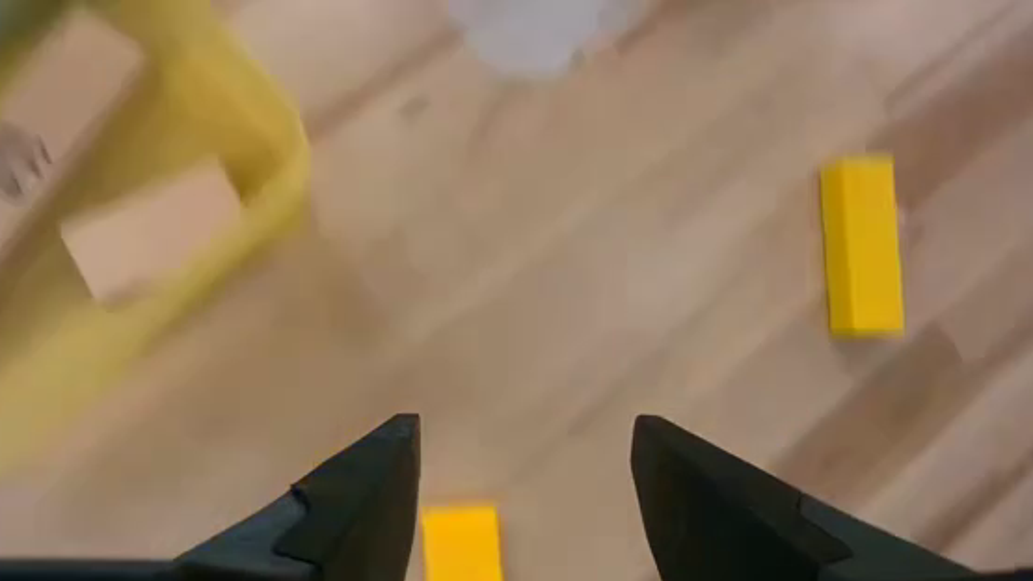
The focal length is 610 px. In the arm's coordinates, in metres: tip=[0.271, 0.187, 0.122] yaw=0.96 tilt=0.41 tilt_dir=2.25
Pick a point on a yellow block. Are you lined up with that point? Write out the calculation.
Yellow block: at (464, 574)
Spot straight below the gripper: (467, 404)
Offset right in the picture ≈ -0.002 m
Offset up in the picture ≈ -0.065 m
Picture right, in the arm's axes = (cos(yaw), sin(yaw)) = (cos(0.96), sin(0.96)) = (0.574, 0.819)
Picture up, in the arm's axes = (-sin(yaw), cos(yaw)) = (-0.819, 0.574)
Move = offset right × picture right + offset up × picture up = -0.002 × (0.574, 0.819) + (-0.065) × (-0.819, 0.574) = (0.052, -0.039) m
New position = tip + move = (0.271, 0.187) + (0.052, -0.039) = (0.323, 0.148) m
Length of the move = √(0.052² + (-0.039)²) = 0.065 m
Lined up (within 0.02 m)? 0.065 ≥ 0.02, so no
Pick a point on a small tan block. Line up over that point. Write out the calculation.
Small tan block: at (133, 241)
Spot straight below the gripper: (467, 404)
Offset right in the picture ≈ -0.120 m
Offset up in the picture ≈ 0.059 m
Picture right, in the arm's axes = (cos(yaw), sin(yaw)) = (cos(0.96), sin(0.96)) = (0.574, 0.819)
Picture up, in the arm's axes = (-sin(yaw), cos(yaw)) = (-0.819, 0.574)
Move = offset right × picture right + offset up × picture up = -0.120 × (0.574, 0.819) + 0.059 × (-0.819, 0.574) = (-0.117, -0.064) m
New position = tip + move = (0.271, 0.187) + (-0.117, -0.064) = (0.154, 0.123) m
Length of the move = √((-0.117)² + (-0.064)²) = 0.133 m
Lined up already (within 0.02 m)? 0.133 ≥ 0.02, so no
